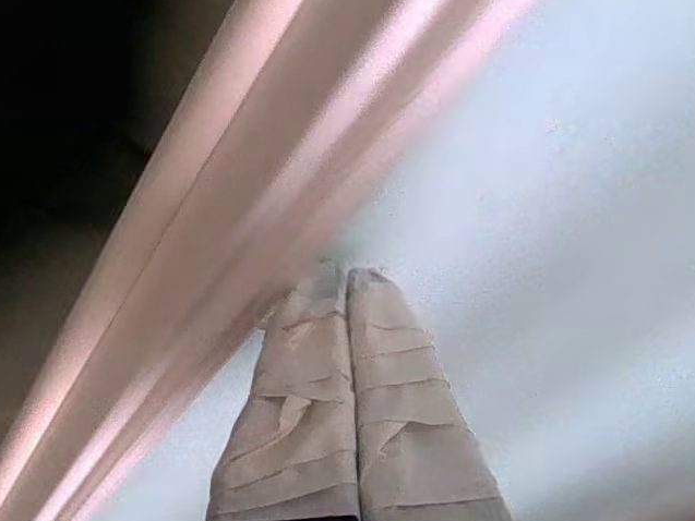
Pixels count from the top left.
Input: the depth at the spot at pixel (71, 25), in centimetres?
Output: 39.6 cm
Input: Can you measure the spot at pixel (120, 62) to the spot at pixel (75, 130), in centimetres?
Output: 6.0 cm
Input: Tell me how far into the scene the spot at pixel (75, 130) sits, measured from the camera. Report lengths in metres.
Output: 0.379 m
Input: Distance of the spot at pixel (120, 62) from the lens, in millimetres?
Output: 415 mm
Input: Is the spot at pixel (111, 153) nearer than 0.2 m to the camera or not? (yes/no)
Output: No
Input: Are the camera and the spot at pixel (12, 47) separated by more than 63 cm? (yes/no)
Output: No
